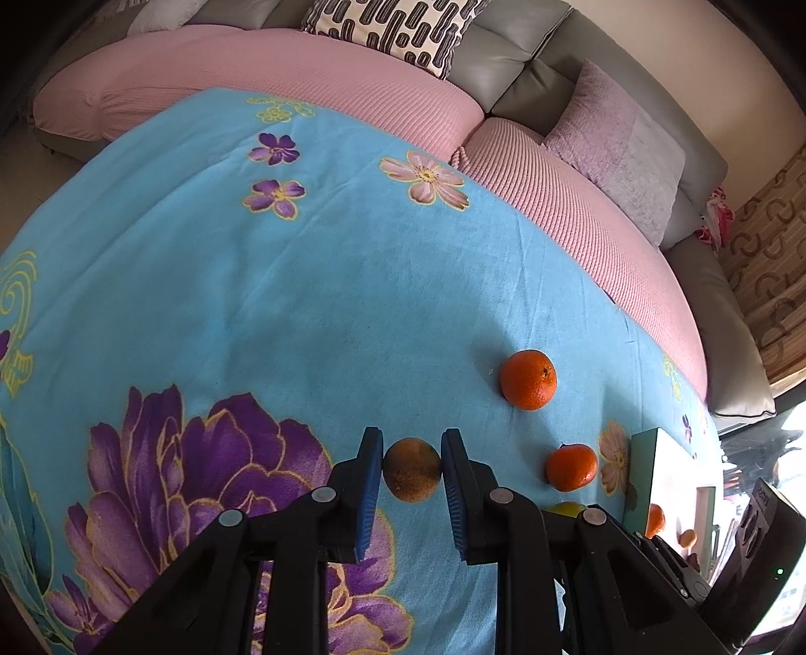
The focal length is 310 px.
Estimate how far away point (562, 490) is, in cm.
16.9
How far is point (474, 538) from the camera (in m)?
0.06
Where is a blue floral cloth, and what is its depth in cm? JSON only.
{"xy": [258, 280], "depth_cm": 14.9}
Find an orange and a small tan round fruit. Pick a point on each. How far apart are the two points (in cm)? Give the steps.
Orange: at (527, 378), depth: about 17.6 cm
Small tan round fruit: at (412, 465), depth: about 10.8 cm
Gap in the image plane: about 7.5 cm
Depth gap = 17.6 - 10.8 = 6.8 cm
Distance = sqrt(gap in the image plane^2 + depth gap^2) = sqrt(7.5^2 + 6.8^2) = 10.1 cm
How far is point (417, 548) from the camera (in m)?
0.13
